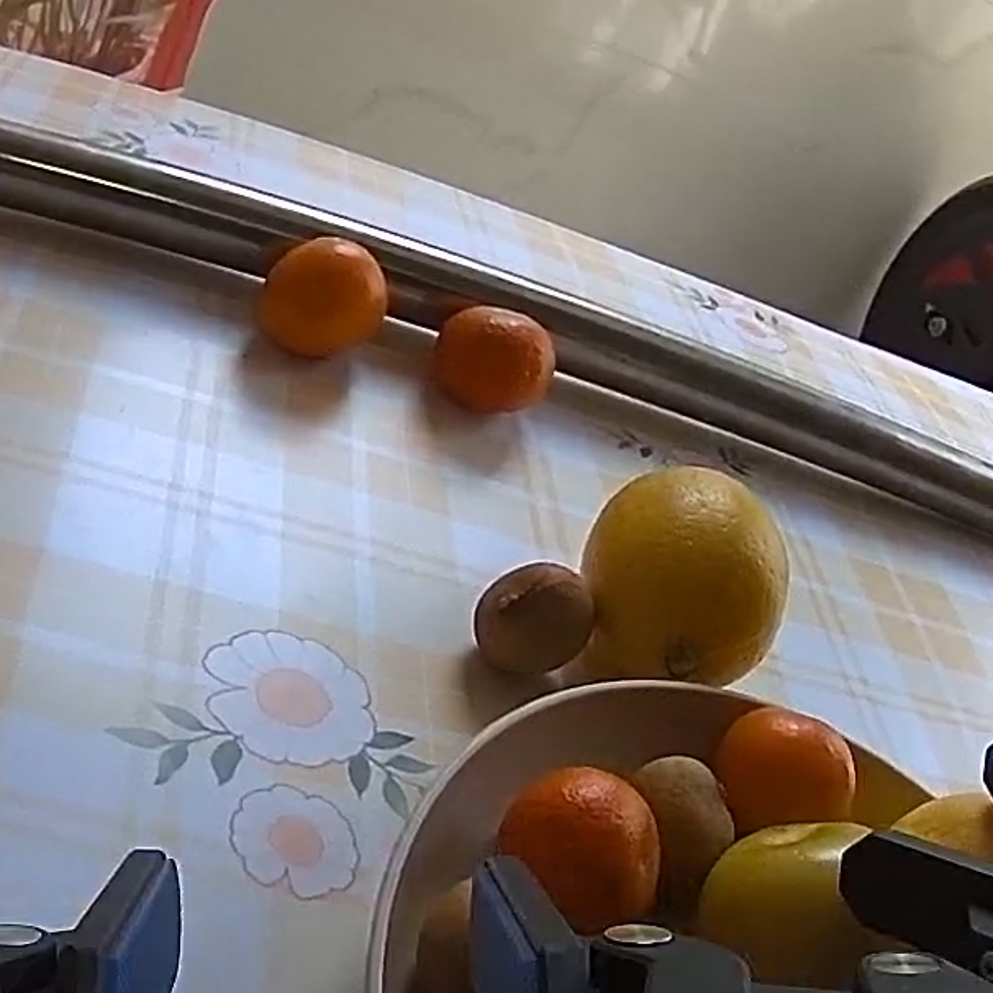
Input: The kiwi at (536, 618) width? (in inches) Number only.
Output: 1.1
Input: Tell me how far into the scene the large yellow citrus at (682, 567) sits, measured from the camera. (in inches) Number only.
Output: 11.2
